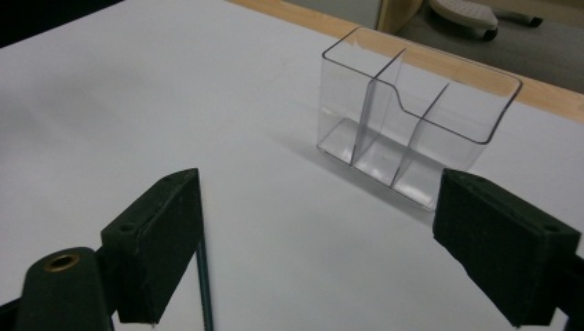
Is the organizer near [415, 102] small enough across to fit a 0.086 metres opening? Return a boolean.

false

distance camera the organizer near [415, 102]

about 25.1 centimetres

